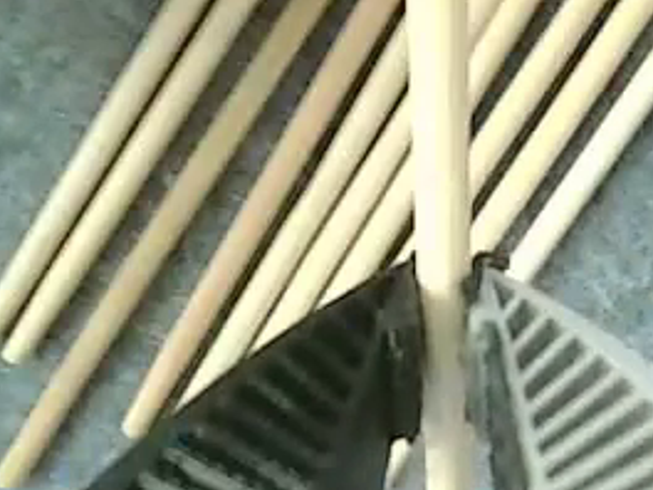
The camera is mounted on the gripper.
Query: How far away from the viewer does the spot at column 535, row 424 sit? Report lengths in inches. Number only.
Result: 4.2
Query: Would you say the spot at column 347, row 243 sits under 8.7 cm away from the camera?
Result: nope
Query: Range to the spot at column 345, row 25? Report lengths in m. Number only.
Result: 0.202
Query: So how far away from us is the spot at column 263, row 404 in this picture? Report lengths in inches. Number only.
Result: 4.4
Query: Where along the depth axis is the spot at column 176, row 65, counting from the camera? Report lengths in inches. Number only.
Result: 8.2
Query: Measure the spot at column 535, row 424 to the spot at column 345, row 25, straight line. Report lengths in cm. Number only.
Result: 11.1
